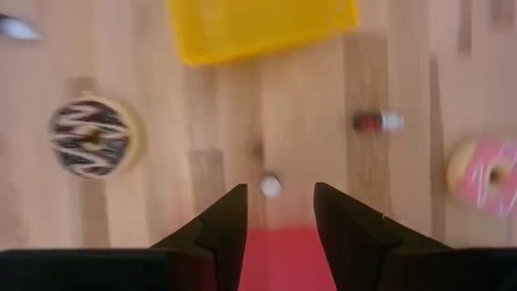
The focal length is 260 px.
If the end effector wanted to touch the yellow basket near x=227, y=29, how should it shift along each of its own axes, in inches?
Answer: Move 1.8 inches left, 3.1 inches up and 7.9 inches forward.
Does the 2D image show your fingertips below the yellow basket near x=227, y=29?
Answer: Yes.
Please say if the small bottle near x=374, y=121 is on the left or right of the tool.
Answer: right
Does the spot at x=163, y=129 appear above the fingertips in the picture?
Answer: Yes.
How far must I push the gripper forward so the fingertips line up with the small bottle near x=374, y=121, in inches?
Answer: 6.5 inches ahead.
